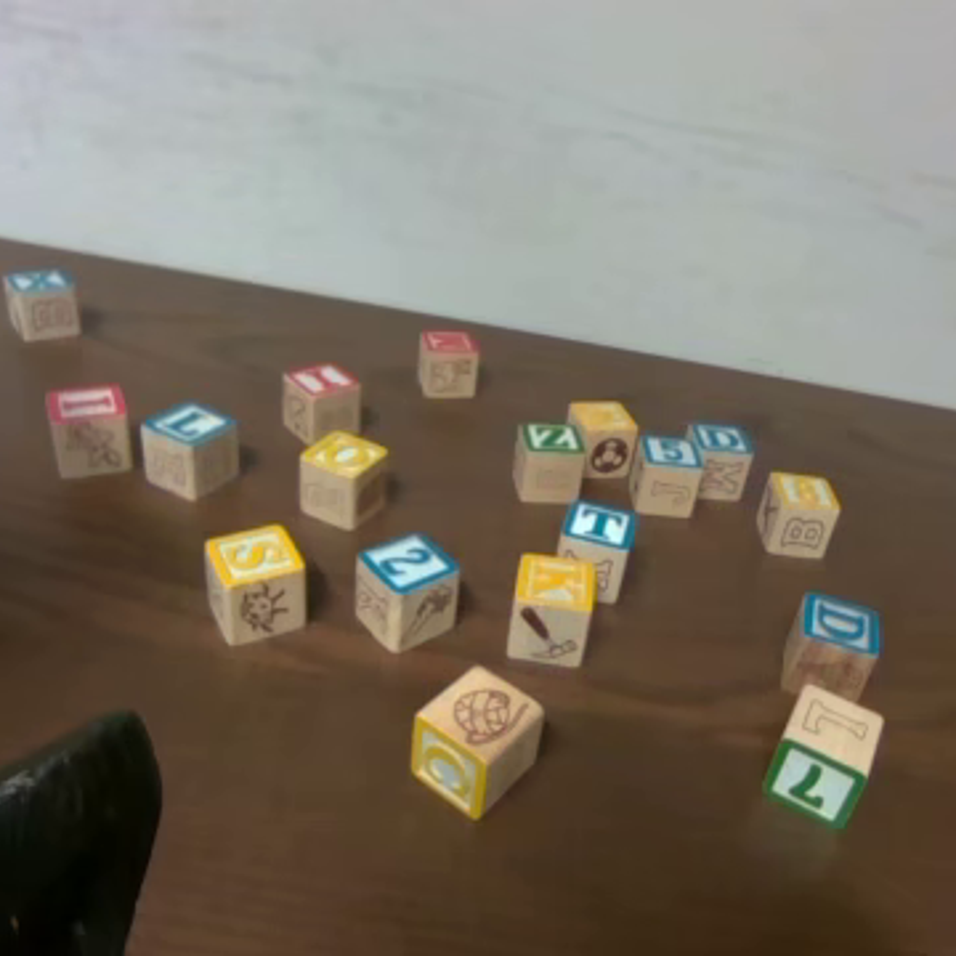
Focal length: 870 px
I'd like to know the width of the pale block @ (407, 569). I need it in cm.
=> 3.9cm.
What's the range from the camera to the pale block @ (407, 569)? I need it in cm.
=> 32.9cm.
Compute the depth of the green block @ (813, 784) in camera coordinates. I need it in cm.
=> 29.4cm.
